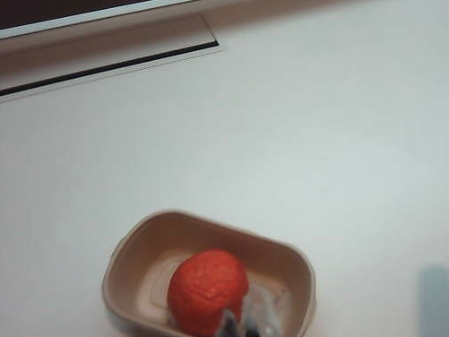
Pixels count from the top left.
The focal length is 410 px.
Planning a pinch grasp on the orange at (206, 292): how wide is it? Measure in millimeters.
~73 mm

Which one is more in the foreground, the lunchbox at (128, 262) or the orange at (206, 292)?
the orange

